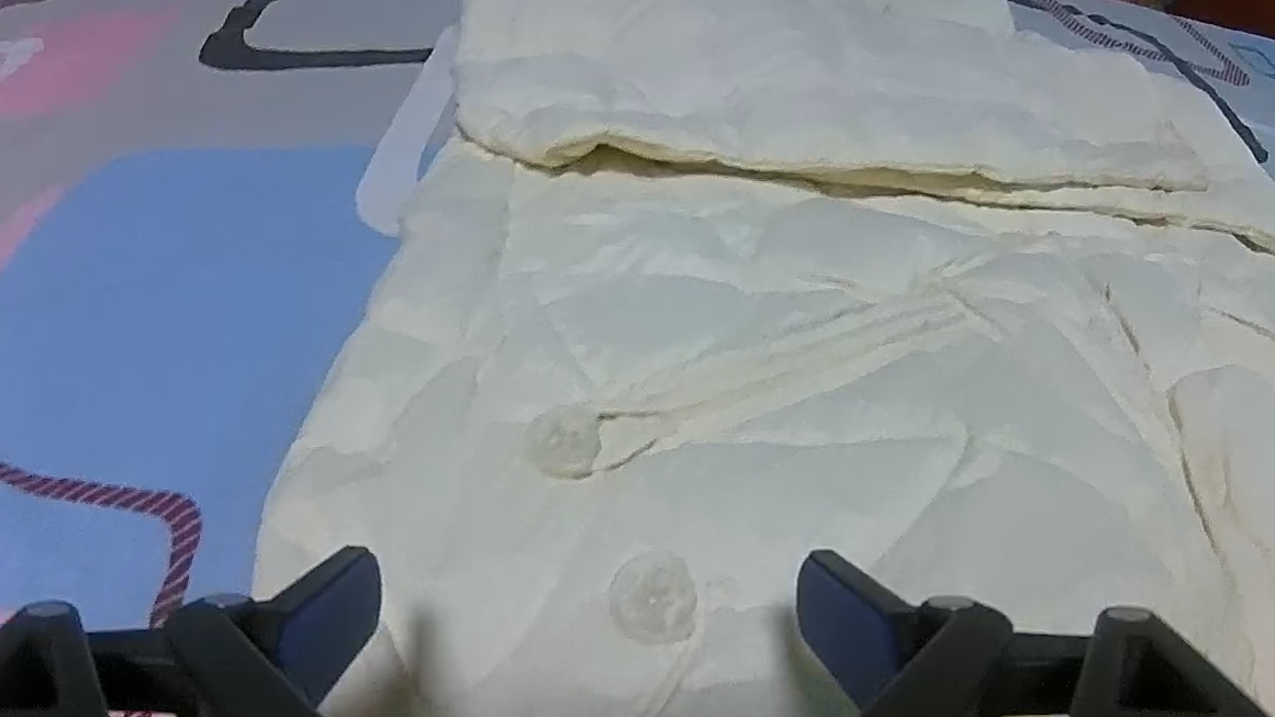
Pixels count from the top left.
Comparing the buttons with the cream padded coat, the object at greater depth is the cream padded coat.
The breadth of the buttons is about 2.2 cm.
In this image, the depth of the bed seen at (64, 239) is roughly 32.6 cm.
